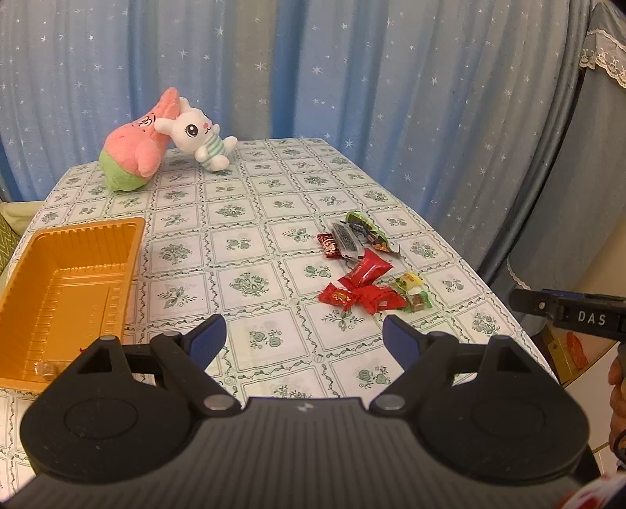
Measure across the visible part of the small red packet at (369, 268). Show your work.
Physical size ≈ 5.9 cm
Edge pixels: (352, 289), (379, 257)
Size in the image = √((379 - 352)² + (289 - 257)²) = 42 px
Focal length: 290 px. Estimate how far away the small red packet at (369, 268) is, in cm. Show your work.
Depth = focal length · physical size / size in the image = 290 · 5.9 / 42 = 40.7 cm
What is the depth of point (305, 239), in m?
0.48
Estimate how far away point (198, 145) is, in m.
0.57
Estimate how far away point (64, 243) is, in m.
0.34
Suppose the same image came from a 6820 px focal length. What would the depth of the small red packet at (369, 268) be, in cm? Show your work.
Depth = focal length · physical size / size in the image = 6820 · 5.9 / 42 = 958.0 cm
